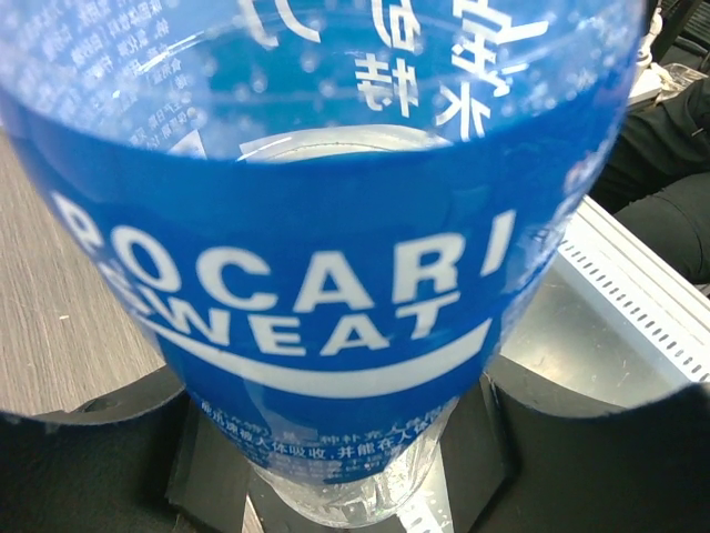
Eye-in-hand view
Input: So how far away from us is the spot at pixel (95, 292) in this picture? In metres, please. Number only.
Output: 0.463
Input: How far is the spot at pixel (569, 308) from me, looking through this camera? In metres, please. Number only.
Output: 0.530
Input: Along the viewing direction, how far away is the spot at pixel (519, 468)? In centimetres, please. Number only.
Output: 7.0
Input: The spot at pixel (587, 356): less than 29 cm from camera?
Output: no
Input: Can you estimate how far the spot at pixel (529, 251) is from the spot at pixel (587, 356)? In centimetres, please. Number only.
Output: 50.8
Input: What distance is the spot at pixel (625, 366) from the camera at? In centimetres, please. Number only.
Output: 48.9
